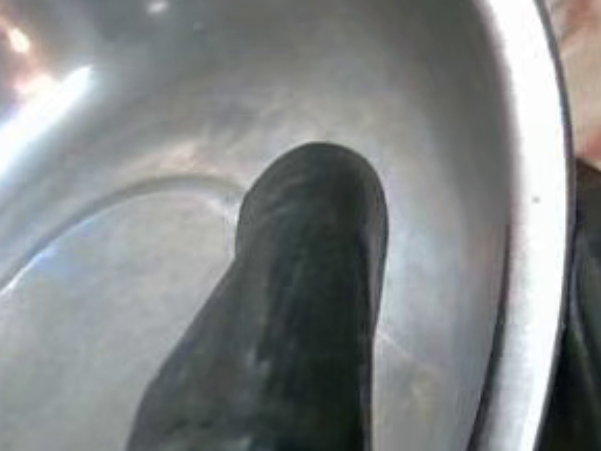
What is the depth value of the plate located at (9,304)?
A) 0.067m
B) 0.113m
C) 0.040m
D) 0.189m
D) 0.189m
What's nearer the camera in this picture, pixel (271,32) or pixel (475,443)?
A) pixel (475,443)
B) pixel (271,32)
A) pixel (475,443)
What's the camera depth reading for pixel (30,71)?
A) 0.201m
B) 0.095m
A) 0.201m
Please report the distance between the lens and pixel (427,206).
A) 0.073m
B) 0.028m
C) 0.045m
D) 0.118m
D) 0.118m
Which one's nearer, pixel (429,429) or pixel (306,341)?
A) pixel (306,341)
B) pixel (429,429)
A) pixel (306,341)
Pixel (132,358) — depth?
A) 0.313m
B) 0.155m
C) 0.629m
B) 0.155m
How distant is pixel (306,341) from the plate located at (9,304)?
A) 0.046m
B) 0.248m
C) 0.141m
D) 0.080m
C) 0.141m
